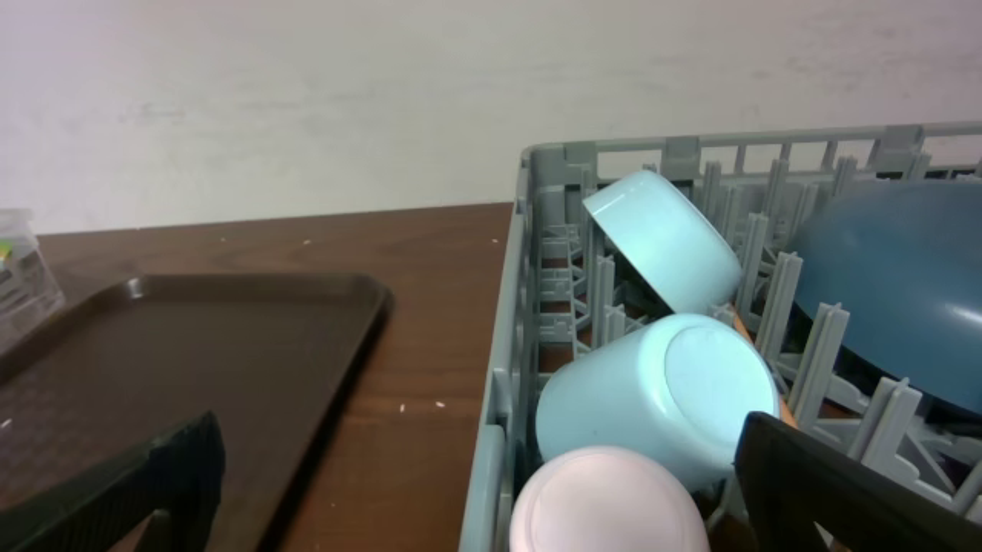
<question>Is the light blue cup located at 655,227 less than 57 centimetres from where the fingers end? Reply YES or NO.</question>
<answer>YES</answer>
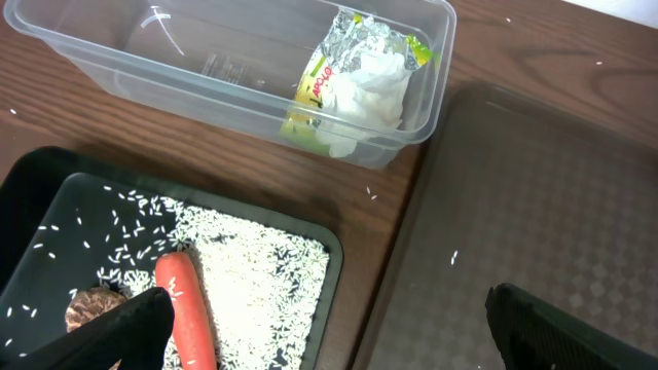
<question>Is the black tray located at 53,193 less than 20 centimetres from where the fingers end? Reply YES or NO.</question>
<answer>NO</answer>
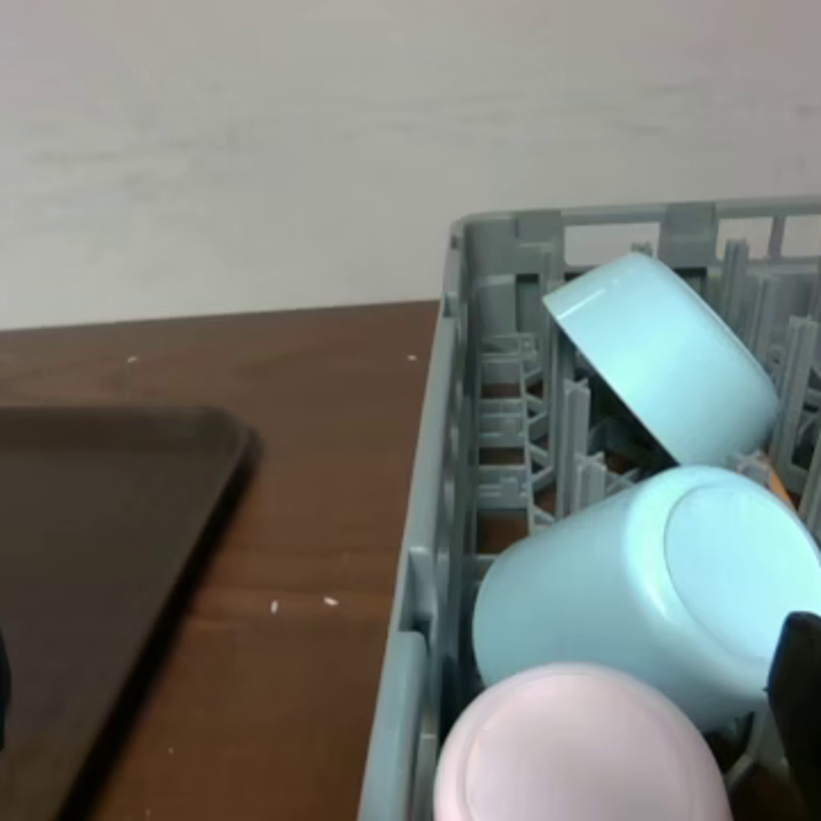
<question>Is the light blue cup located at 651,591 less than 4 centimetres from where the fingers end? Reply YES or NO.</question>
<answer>NO</answer>
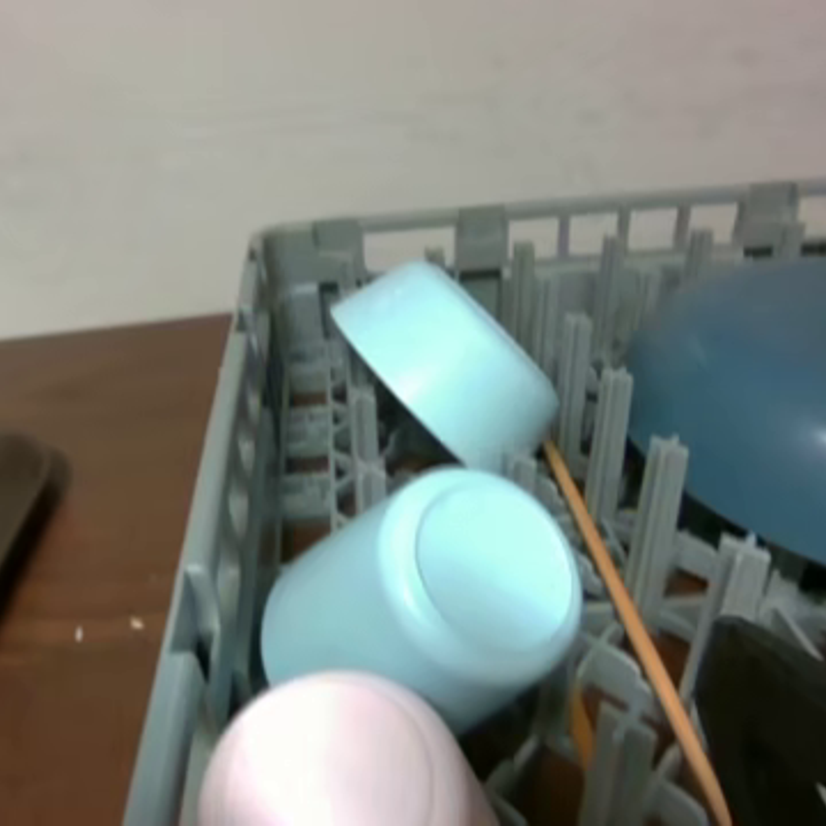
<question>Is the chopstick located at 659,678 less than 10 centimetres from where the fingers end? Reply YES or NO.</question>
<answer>NO</answer>
